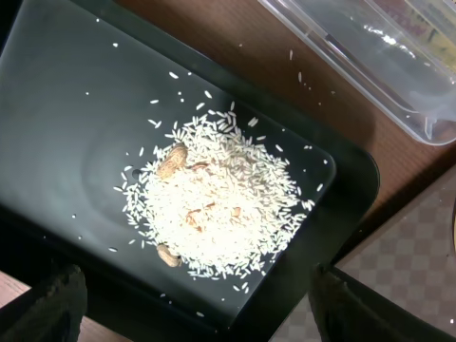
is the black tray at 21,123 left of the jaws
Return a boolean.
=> True
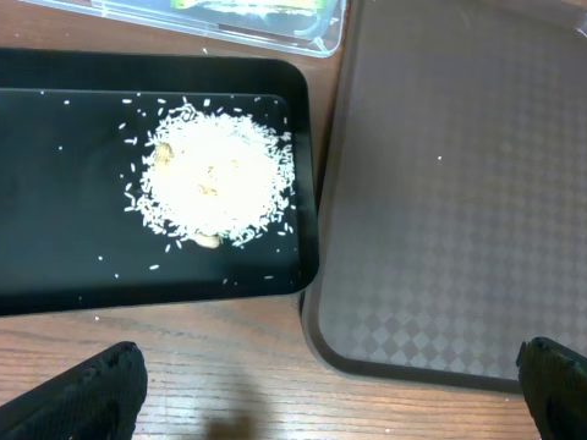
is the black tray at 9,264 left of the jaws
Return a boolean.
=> True
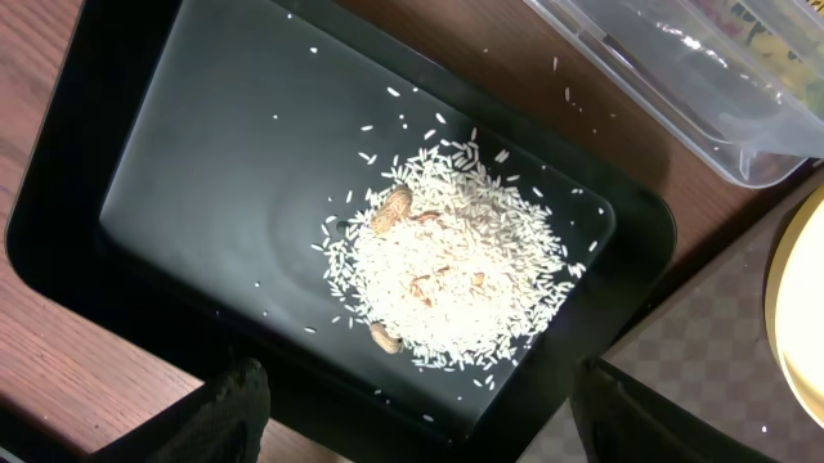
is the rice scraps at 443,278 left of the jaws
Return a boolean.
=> False
